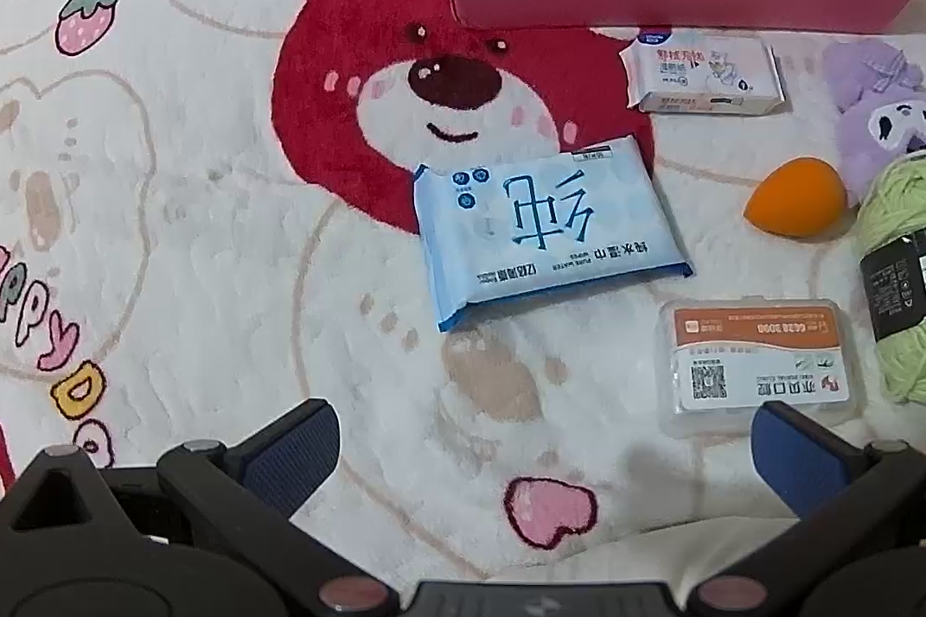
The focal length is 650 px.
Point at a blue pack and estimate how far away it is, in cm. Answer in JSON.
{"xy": [524, 227], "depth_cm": 30.1}
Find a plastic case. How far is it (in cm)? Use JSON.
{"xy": [726, 356], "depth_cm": 27.2}
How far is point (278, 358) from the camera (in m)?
0.291
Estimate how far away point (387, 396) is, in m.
0.287
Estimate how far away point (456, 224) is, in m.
0.295
